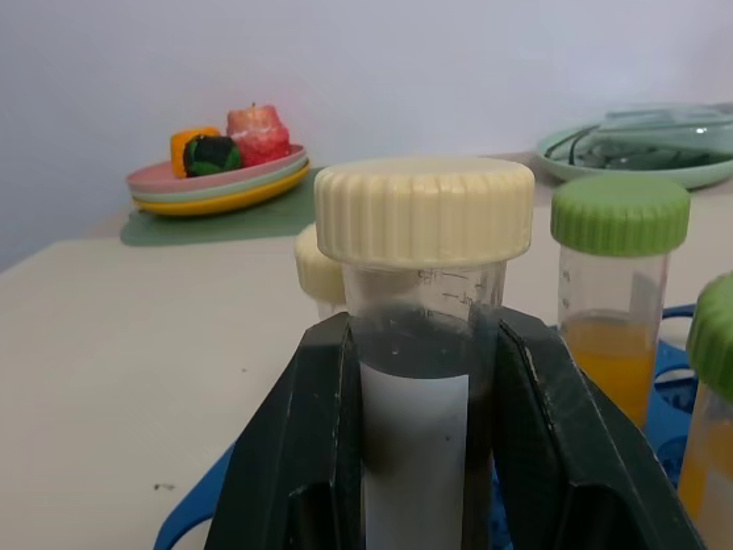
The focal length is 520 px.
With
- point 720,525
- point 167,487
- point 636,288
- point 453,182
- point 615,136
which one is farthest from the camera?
point 615,136

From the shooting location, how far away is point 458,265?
0.232 feet

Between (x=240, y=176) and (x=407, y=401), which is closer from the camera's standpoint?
(x=407, y=401)

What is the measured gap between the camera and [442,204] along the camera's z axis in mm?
68

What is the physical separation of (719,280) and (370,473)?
7.3cm

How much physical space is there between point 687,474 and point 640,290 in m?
0.052

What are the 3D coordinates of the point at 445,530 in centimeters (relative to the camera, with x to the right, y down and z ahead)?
(1.3, 4.2, 8.5)

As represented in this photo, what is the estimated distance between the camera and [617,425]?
6.3 centimetres

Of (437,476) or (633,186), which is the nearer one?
(437,476)

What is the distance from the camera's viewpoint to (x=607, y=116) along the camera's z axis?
57.0 centimetres

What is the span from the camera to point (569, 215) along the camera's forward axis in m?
0.133

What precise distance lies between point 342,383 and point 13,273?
532mm

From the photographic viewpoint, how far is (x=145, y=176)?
0.586 metres

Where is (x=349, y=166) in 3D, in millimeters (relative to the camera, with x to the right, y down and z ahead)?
(-3, -16, 79)

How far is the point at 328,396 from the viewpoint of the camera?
0.069 meters

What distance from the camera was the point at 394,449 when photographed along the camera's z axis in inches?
3.21

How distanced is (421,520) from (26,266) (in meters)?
0.537

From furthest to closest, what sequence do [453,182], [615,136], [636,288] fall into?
1. [615,136]
2. [636,288]
3. [453,182]

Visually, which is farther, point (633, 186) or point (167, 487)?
point (167, 487)

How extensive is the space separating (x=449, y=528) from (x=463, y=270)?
0.044m

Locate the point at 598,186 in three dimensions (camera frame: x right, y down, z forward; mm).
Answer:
(62, -24, 139)

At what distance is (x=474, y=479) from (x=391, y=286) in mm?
36

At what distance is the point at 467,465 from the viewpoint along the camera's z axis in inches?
3.24
